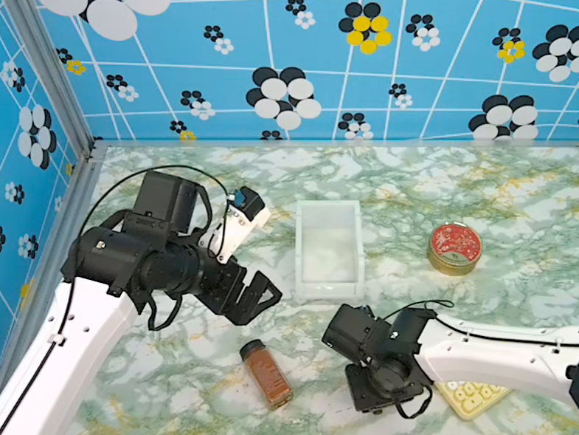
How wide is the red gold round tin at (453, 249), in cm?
9.9
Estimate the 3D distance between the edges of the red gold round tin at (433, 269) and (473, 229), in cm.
11.1
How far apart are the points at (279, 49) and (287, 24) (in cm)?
5.9
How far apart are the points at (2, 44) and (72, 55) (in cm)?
14.8
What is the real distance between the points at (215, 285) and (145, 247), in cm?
15.5
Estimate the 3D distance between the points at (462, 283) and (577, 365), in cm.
52.6
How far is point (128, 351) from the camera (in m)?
0.925
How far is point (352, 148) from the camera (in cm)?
122.8
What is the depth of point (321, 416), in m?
0.857
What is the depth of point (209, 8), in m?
1.014
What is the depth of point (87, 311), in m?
0.471
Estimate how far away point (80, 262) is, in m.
0.499
